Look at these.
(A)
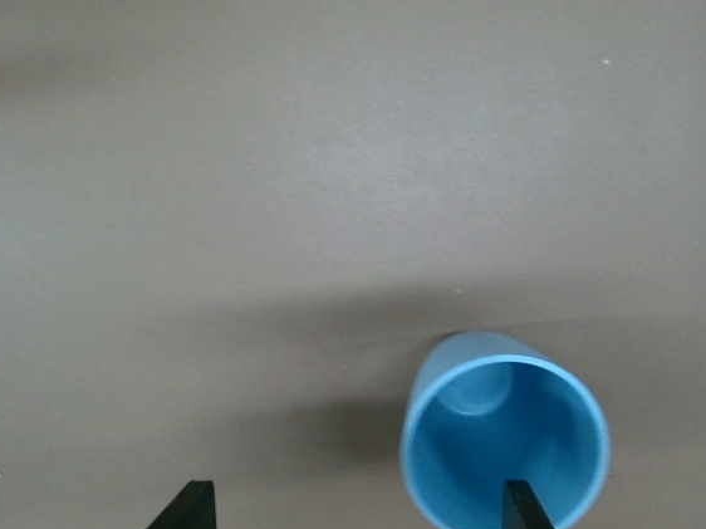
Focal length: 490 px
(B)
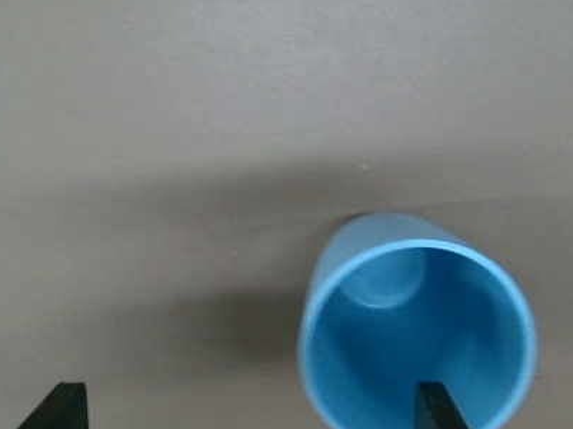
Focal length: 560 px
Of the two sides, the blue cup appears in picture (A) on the right.
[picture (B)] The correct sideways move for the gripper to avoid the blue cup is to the left.
